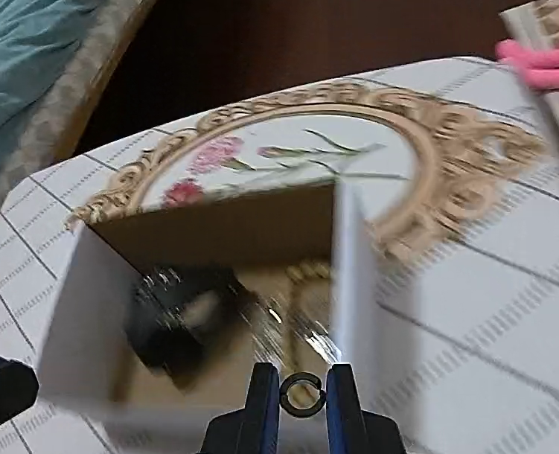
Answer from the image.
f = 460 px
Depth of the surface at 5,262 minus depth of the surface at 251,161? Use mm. 58 millimeters
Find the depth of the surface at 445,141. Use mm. 307 millimeters
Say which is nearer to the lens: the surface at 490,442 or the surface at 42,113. the surface at 490,442
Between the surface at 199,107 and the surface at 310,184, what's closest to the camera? the surface at 310,184
